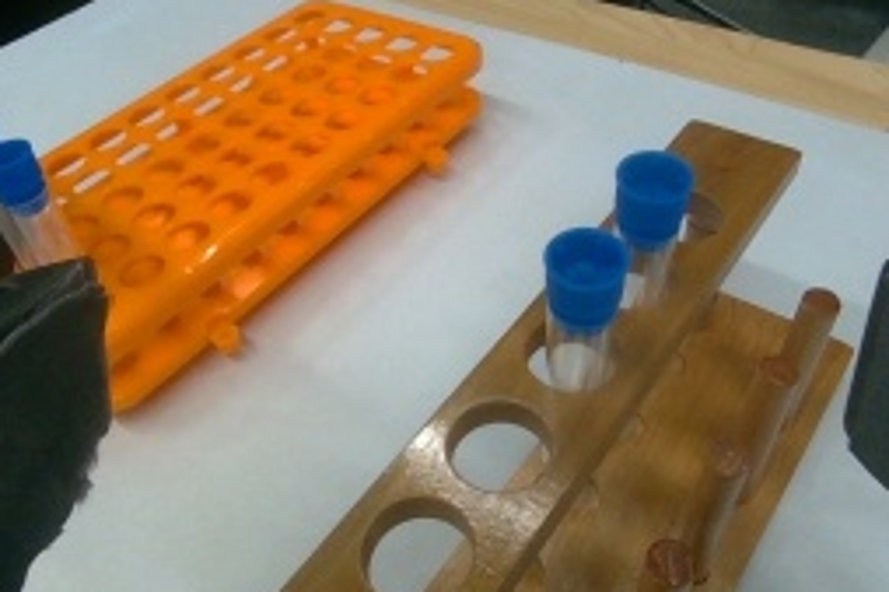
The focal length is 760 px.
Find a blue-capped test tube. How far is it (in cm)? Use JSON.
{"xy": [586, 253], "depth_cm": 15.3}
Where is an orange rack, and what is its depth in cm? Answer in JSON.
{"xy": [211, 183], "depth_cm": 32.2}
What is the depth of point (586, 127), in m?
0.392
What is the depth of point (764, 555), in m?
0.223
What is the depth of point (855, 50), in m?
1.558
